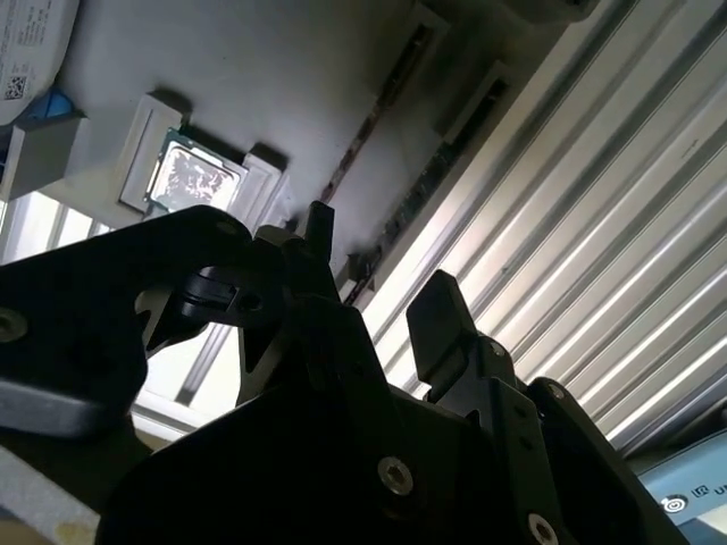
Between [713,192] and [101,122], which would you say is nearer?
[101,122]

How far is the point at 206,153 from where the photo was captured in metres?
0.194

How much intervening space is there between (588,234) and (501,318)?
0.212 feet

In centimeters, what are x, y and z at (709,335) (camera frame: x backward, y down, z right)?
(-26.4, 3.8, 20.6)

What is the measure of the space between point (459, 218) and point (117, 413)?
7.53 inches

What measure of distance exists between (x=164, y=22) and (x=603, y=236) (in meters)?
0.228

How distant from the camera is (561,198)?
0.733 feet

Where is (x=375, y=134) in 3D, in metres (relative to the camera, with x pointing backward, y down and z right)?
(-0.198, -0.061, 0.006)

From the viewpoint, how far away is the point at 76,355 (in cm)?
6.4

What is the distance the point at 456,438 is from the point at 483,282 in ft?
0.556

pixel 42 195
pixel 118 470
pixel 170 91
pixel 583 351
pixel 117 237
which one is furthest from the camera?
pixel 583 351

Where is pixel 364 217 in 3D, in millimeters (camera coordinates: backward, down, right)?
(-216, -26, 1)

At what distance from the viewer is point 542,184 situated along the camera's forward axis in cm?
22.0

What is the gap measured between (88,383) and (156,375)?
0.236 metres

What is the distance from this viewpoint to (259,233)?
4.70 inches

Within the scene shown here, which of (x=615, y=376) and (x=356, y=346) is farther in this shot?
(x=615, y=376)

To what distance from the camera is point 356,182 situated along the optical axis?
0.208 meters

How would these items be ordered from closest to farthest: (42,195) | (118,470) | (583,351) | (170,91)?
(118,470)
(170,91)
(42,195)
(583,351)

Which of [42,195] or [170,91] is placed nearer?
[170,91]

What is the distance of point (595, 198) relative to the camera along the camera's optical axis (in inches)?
8.80

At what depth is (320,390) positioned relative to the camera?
0.258 ft

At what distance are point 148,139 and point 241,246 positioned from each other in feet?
0.395

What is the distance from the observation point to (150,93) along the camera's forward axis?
0.184 m
